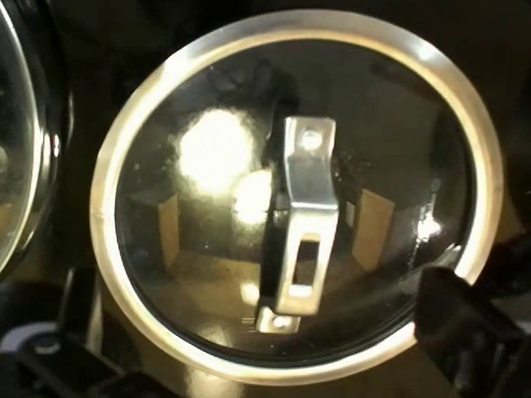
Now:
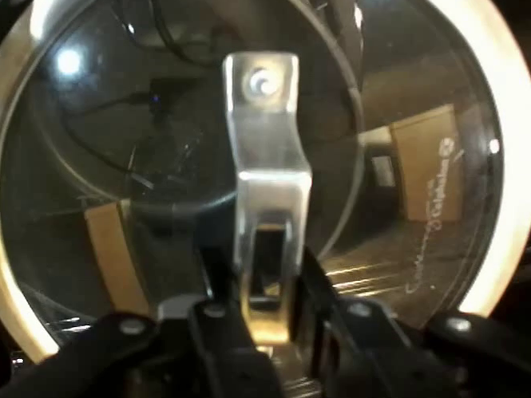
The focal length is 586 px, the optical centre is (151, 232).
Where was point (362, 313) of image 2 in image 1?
on the gripper
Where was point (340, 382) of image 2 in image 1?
on the gripper
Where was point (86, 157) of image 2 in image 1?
out of view
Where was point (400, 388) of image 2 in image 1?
on the gripper
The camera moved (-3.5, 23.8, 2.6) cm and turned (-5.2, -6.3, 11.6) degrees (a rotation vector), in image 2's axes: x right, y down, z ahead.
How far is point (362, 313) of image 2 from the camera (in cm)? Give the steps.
Match in image 1: it moves with the camera, so can't triangulate
Depth by eye: about 12.6 cm
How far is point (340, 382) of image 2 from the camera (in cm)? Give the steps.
Match in image 1: it moves with the camera, so can't triangulate
Depth by eye: about 12.2 cm
